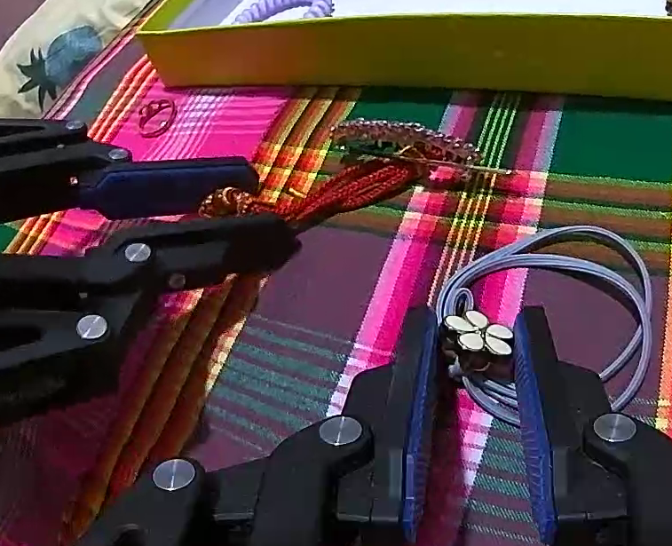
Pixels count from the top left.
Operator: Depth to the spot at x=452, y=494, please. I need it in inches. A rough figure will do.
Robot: ~4 inches
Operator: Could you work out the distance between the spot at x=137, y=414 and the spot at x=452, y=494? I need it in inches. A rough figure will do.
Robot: ~4 inches
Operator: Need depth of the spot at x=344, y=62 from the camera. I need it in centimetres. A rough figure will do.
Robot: ~19 centimetres
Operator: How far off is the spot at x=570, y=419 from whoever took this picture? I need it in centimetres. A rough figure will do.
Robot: ~8 centimetres
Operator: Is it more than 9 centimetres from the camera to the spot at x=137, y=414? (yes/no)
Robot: Yes
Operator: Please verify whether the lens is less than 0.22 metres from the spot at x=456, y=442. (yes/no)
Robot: Yes
